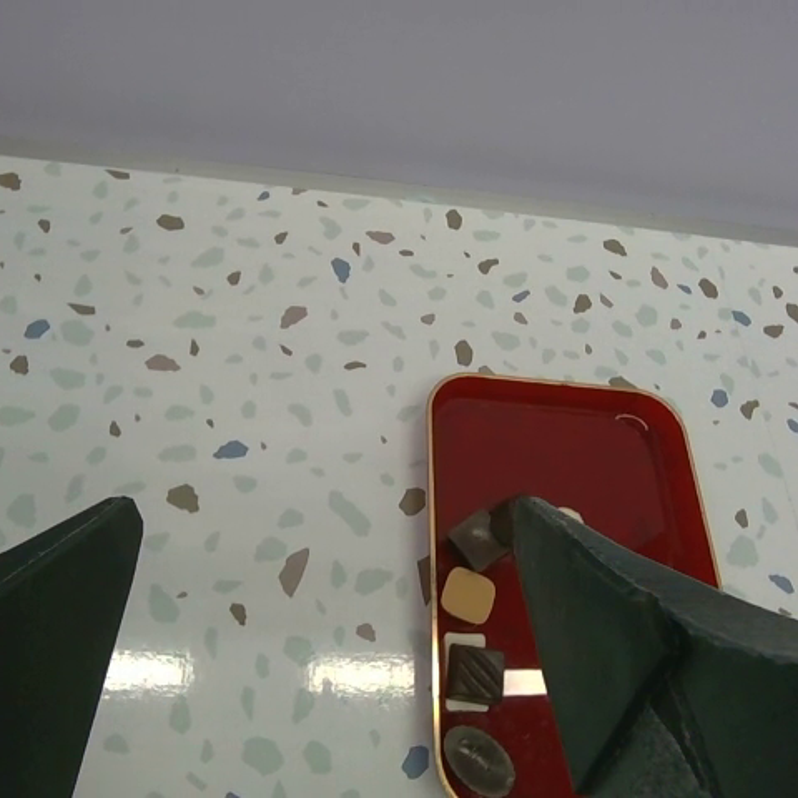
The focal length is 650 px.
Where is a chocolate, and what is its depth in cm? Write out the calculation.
Pixel: (472, 677)
Edge pixels: (448, 672), (503, 678)
Size in pixels = √((503 − 448)² + (678 − 672)²) = 55 px
Real size ≈ 2.7 cm
Depth = focal length × real size ÷ size in pixels = 650 × 2.7 ÷ 55 = 31.9 cm
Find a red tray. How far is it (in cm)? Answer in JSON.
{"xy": [602, 453], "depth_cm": 41.5}
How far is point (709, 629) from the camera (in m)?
0.074
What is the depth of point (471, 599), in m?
0.346
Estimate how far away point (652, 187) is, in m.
0.521
